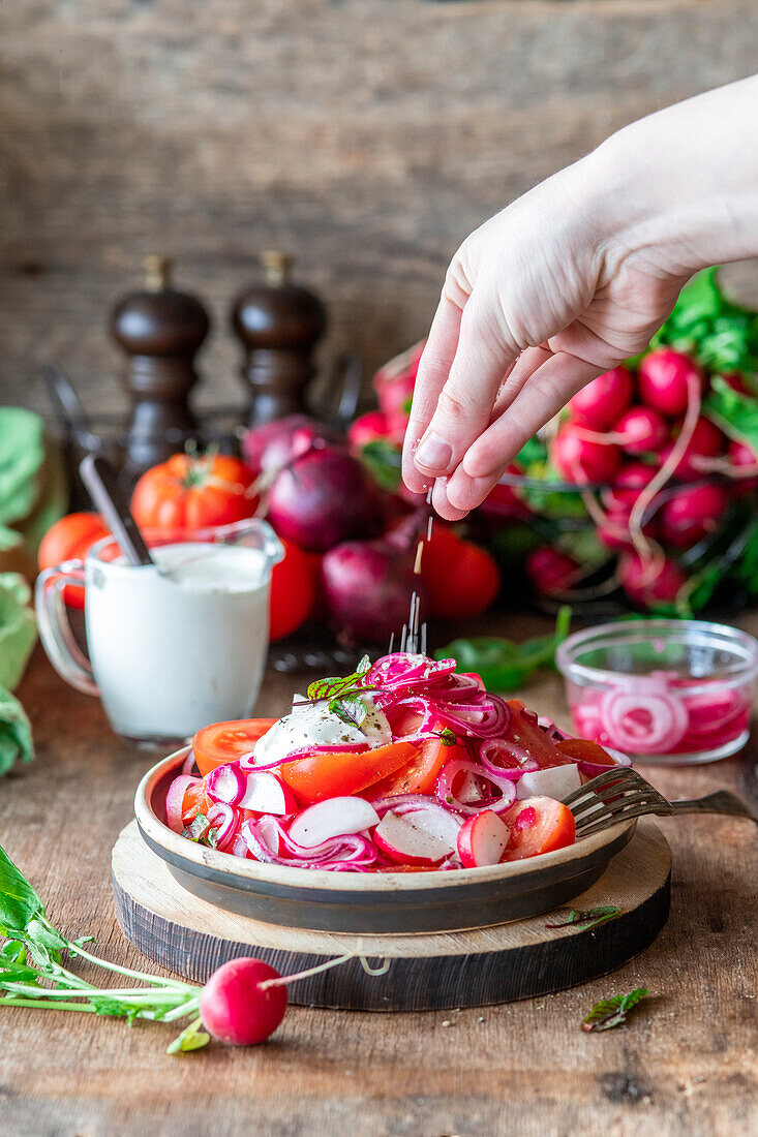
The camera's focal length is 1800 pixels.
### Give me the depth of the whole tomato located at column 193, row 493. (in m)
1.110 m

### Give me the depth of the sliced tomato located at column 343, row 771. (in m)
0.739 m

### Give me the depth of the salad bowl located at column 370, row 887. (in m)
0.708 m

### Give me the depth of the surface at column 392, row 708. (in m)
0.775 m

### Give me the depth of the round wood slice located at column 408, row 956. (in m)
0.710 m

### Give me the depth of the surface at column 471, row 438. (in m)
0.775 m

